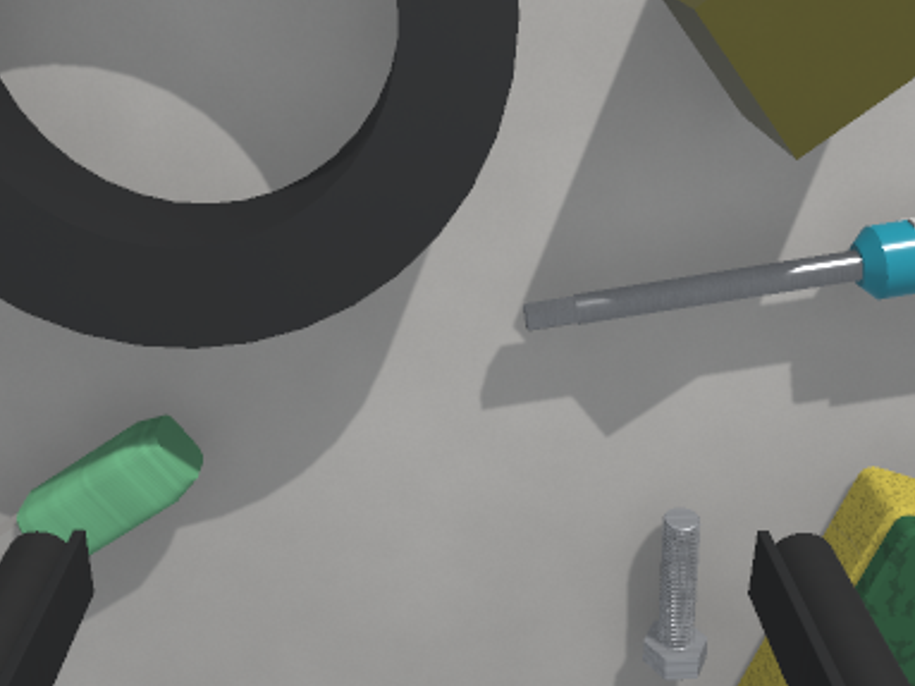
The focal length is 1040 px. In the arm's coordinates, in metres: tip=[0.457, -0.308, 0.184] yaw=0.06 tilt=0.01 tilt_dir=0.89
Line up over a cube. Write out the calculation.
Cube: pixel (811, 8)
Going straight down, the gripper lands at: (420, 264)
Gap right in the picture ≈ 0.059 m
Gap up in the picture ≈ 0.055 m
Picture right, in the arm's axes = (cos(yaw), sin(yaw)) = (cos(0.06), sin(0.06)) = (0.998, 0.060)
Picture up, in the arm's axes = (-sin(yaw), cos(yaw)) = (-0.060, 0.998)
Move = gap right × picture right + gap up × picture up = 0.059 × (0.998, 0.060) + 0.055 × (-0.060, 0.998) = (0.056, 0.058) m
Goal = tip + move = (0.457, -0.308) + (0.056, 0.058) = (0.513, -0.250) m
Length of the move = √(0.056² + 0.058²) = 0.081 m
Already lined up (within 0.02 m)? 0.081 ≥ 0.02, so no
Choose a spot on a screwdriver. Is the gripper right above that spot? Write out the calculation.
Screwdriver: pixel (868, 261)
Going straight down, the gripper lands at: (420, 264)
Gap right in the picture ≈ 0.084 m
Gap up in the picture ≈ 0.006 m
Picture right, in the arm's axes = (cos(yaw), sin(yaw)) = (cos(0.06), sin(0.06)) = (0.998, 0.060)
Picture up, in the arm's axes = (-sin(yaw), cos(yaw)) = (-0.060, 0.998)
Move = gap right × picture right + gap up × picture up = 0.084 × (0.998, 0.060) + 0.006 × (-0.060, 0.998) = (0.083, 0.011) m
Goal = tip + move = (0.457, -0.308) + (0.083, 0.011) = (0.540, -0.297) m
Length of the move = √(0.083² + 0.011²) = 0.084 m
Lined up (within 0.02 m)? 0.084 ≥ 0.02, so no
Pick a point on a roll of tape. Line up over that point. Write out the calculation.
Roll of tape: pixel (91, 228)
Going straight down, the gripper lands at: (420, 264)
Gap right in the picture ≈ -0.056 m
Gap up in the picture ≈ 0.015 m
Picture right, in the arm's axes = (cos(yaw), sin(yaw)) = (cos(0.06), sin(0.06)) = (0.998, 0.060)
Picture up, in the arm's axes = (-sin(yaw), cos(yaw)) = (-0.060, 0.998)
Move = gap right × picture right + gap up × picture up = -0.056 × (0.998, 0.060) + 0.015 × (-0.060, 0.998) = (-0.057, 0.012) m
Goal = tip + move = (0.457, -0.308) + (-0.057, 0.012) = (0.400, -0.296) m
Length of the move = √((-0.057)² + 0.012²) = 0.058 m
Already lined up (within 0.02 m)? 0.058 ≥ 0.02, so no
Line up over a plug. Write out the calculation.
Plug: pixel (103, 491)
Going straight down, the gripper lands at: (420, 264)
Gap right in the picture ≈ -0.063 m
Gap up in the picture ≈ -0.043 m
Picture right, in the arm's axes = (cos(yaw), sin(yaw)) = (cos(0.06), sin(0.06)) = (0.998, 0.060)
Picture up, in the arm's axes = (-sin(yaw), cos(yaw)) = (-0.060, 0.998)
Move = gap right × picture right + gap up × picture up = -0.063 × (0.998, 0.060) + (-0.043) × (-0.060, 0.998) = (-0.060, -0.047) m
Goal = tip + move = (0.457, -0.308) + (-0.060, -0.047) = (0.397, -0.355) m
Length of the move = √((-0.060)² + (-0.047)²) = 0.076 m
Already lined up (within 0.02 m)? 0.076 ≥ 0.02, so no
